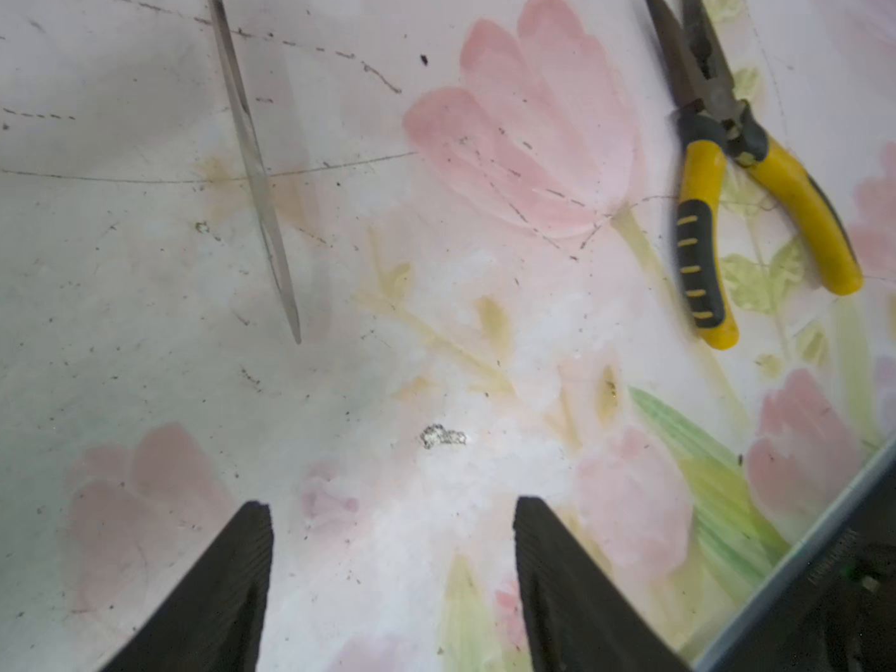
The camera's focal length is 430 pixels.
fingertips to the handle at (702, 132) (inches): 8.0
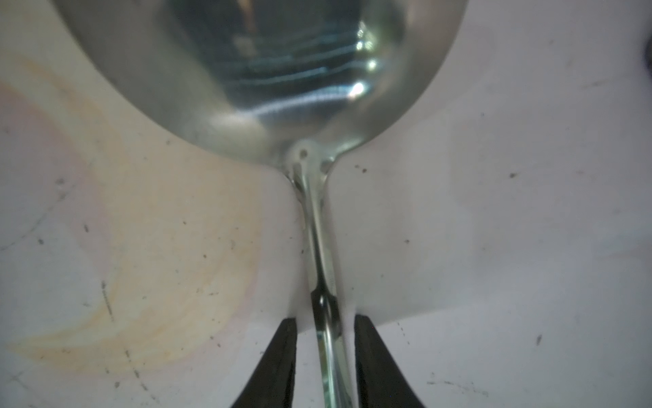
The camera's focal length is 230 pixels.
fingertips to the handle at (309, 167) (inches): 2.5
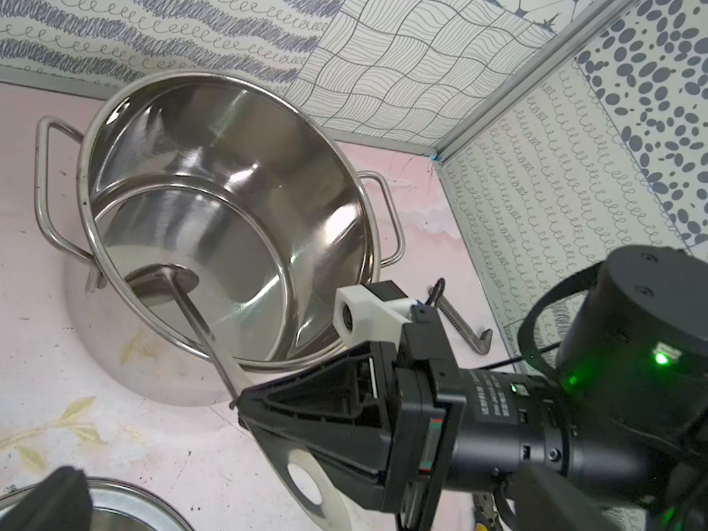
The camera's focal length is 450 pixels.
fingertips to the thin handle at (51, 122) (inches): 11.9
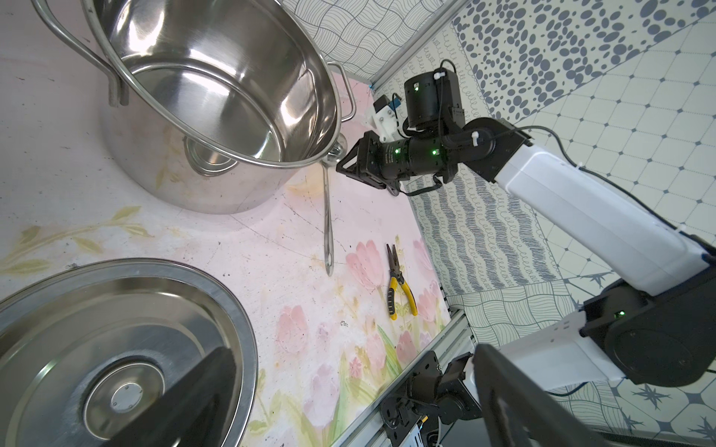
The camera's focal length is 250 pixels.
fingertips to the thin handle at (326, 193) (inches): 17.6
